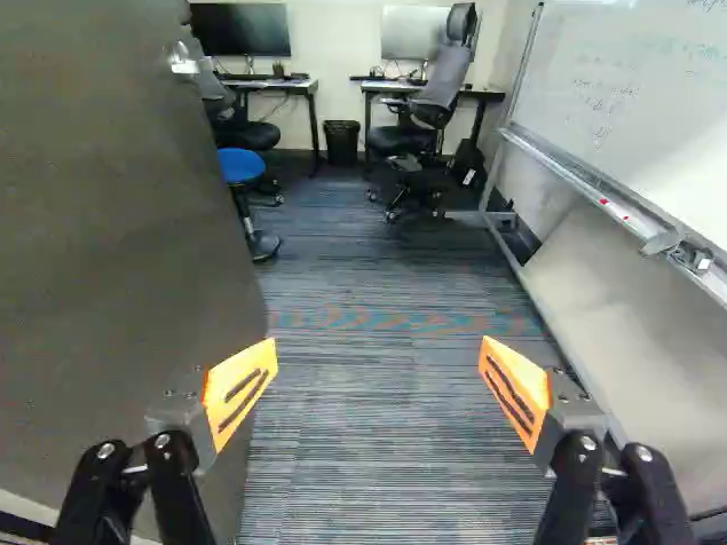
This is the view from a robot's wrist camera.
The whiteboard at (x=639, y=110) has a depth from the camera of 81 cm.
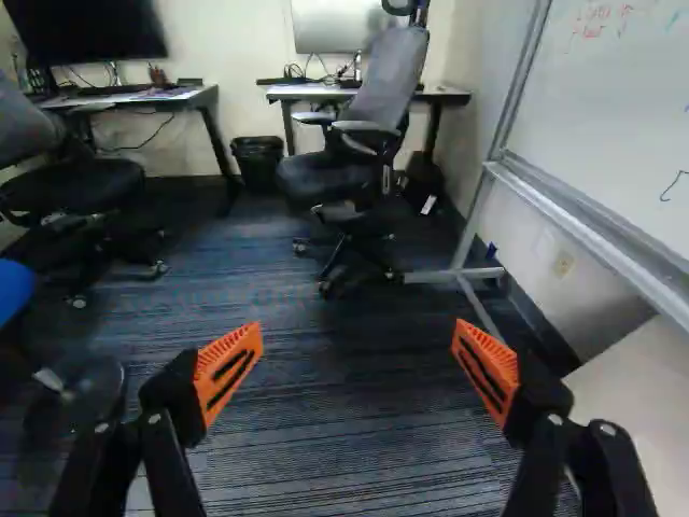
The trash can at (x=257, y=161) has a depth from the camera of 199 cm.
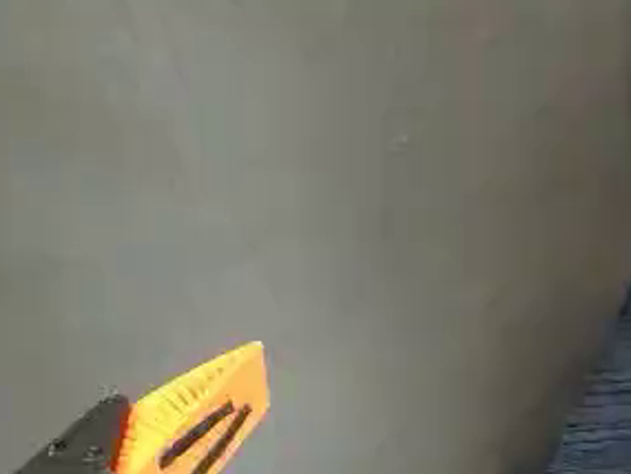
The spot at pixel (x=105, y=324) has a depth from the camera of 29 cm.
